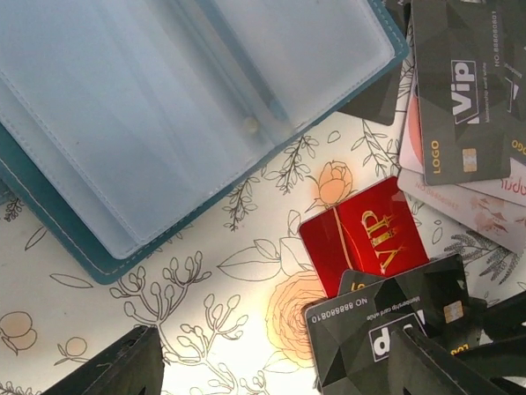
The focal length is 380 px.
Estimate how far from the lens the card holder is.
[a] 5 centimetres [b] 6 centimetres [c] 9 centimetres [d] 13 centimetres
[d]
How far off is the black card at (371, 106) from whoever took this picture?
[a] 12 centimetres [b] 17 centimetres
[b]
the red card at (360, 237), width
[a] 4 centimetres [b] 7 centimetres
[a]
